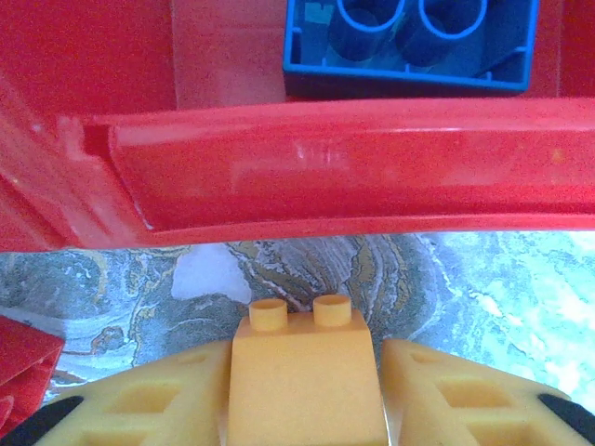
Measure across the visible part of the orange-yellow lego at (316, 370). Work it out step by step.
Actual size: about 2.9 cm
Opposite edges: (231, 370), (376, 370)
Apparent size = 376 - 231 = 145 px
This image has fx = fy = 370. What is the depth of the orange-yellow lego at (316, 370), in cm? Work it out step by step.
Depth = focal length * actual size / apparent size = 370 * 2.9 / 145 = 7.4 cm
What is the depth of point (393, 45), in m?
0.09
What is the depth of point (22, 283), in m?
0.10
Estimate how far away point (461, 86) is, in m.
0.08
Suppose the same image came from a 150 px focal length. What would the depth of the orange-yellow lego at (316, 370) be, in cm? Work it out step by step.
Depth = focal length * actual size / apparent size = 150 * 2.9 / 145 = 3.0 cm
